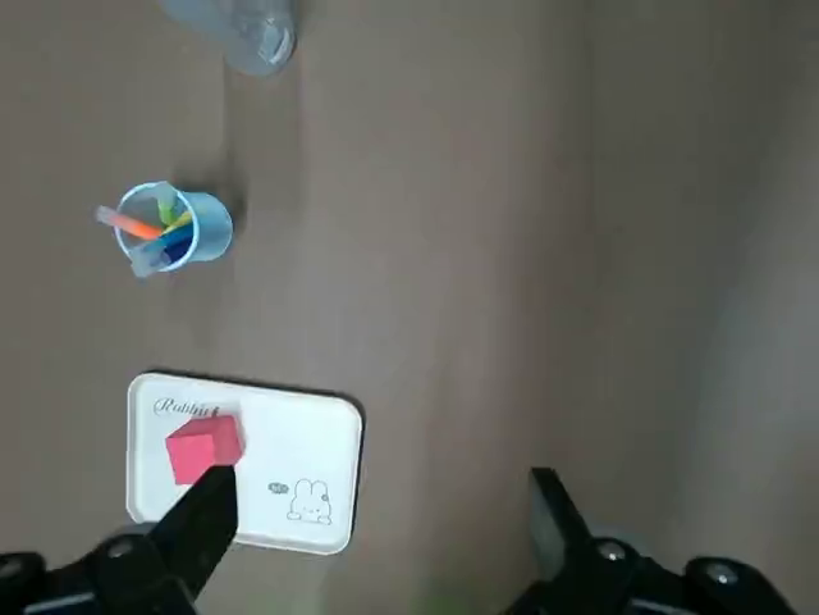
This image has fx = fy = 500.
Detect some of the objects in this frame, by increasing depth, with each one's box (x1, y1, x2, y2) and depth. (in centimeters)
1. light blue cup: [114, 182, 233, 272], 54.7 cm
2. pink cube: [165, 415, 242, 484], 57.9 cm
3. white tray: [127, 373, 362, 555], 64.8 cm

